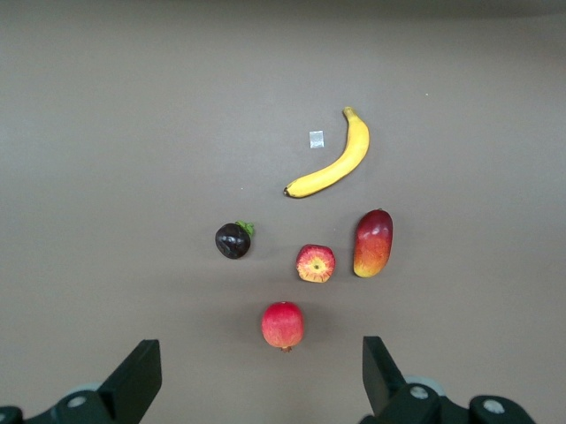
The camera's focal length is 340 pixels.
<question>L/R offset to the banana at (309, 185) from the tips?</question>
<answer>2in right.</answer>
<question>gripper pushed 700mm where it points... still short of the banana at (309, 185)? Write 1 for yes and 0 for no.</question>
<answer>0</answer>
